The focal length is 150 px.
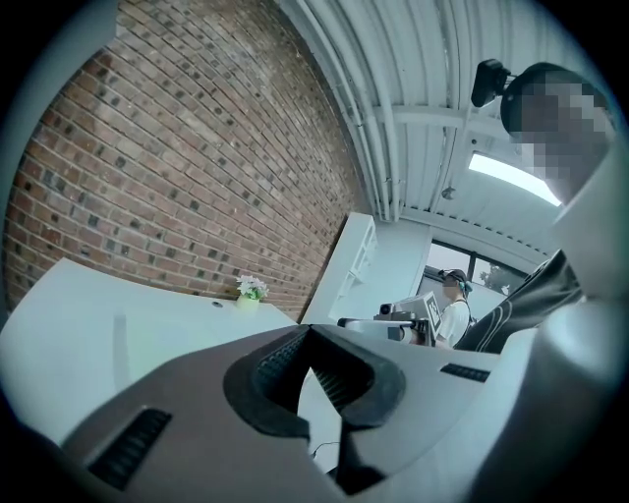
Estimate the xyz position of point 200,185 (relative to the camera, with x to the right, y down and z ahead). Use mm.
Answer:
(-490, -288, 527)

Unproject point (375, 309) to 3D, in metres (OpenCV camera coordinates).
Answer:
(0.990, 0.921, 2.107)

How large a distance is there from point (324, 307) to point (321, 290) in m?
0.172

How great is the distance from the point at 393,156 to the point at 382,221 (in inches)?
58.51

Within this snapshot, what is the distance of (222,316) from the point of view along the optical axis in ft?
1.926

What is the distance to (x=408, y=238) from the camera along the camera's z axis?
2374 mm

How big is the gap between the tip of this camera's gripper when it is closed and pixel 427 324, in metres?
0.162

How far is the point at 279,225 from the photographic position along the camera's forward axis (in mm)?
975

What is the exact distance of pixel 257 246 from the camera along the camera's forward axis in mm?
878

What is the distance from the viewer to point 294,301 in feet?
4.512

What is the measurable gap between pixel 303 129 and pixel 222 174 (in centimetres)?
65.6

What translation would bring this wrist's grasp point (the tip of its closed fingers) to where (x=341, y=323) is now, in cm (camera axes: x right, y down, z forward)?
(2.6, 3.0, 4.8)

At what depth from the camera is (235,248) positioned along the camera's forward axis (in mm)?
765

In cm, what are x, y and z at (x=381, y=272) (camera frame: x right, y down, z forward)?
(114.9, 36.0, 229.5)

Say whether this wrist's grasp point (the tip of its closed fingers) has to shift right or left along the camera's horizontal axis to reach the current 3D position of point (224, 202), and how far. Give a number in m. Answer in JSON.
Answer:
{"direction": "left", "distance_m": 0.435}

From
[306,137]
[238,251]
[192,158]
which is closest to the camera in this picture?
[192,158]

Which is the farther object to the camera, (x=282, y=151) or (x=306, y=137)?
(x=306, y=137)

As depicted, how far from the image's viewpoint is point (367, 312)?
212.7 cm

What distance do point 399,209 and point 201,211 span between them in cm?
282.5

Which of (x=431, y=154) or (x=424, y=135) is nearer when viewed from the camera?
(x=424, y=135)

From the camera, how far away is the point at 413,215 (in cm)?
239.4

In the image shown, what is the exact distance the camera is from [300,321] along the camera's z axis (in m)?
1.605

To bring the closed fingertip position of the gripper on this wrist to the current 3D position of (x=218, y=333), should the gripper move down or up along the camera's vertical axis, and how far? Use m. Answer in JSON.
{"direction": "down", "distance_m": 0.262}

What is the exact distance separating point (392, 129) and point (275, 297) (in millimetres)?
1793

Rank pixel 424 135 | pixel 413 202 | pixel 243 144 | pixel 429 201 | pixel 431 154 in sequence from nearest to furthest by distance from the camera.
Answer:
pixel 243 144 < pixel 424 135 < pixel 431 154 < pixel 429 201 < pixel 413 202

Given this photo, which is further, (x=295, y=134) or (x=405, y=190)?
(x=405, y=190)

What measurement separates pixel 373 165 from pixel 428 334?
194.7cm
